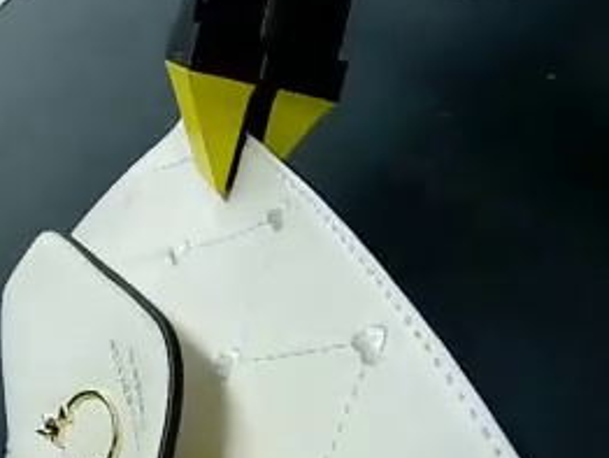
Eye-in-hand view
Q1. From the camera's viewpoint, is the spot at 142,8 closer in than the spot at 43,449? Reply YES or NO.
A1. NO.

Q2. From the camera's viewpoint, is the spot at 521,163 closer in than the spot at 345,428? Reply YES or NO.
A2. NO.

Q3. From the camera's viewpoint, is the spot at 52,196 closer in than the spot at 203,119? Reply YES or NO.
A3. NO.

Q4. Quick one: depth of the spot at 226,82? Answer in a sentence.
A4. The spot at 226,82 has a depth from the camera of 5.7 inches.

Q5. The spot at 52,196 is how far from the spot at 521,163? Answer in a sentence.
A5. The distance separating the spot at 521,163 and the spot at 52,196 is roughly 12.0 inches.

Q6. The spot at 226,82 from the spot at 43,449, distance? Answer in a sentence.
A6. The spot at 43,449 lies at a distance from the spot at 226,82 of about 5.3 inches.

